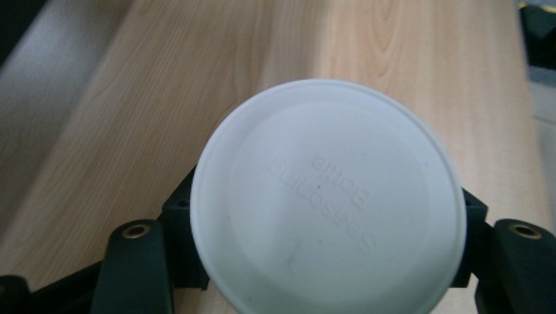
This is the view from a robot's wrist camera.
Let me check the distance from the table at pixel 217,64 to the surface at 365,135.
Answer:
21.7 cm.
In this picture, how far from the camera is the table at pixel 217,64?
Answer:
26.6 cm.
Guess how far the surface at 47,115 is from the lens.
Answer:
23.0 cm.
What's the depth of the surface at 336,84 in this frame?
Answer:
8.6 cm.
Please verify whether the lens is less than 3 cm from the surface at 336,245. Write 1 for yes and 0 for no.
Answer:
0
Of the surface at 365,135 and the surface at 283,67, which sits deeper in the scene?
Answer:
The surface at 283,67.
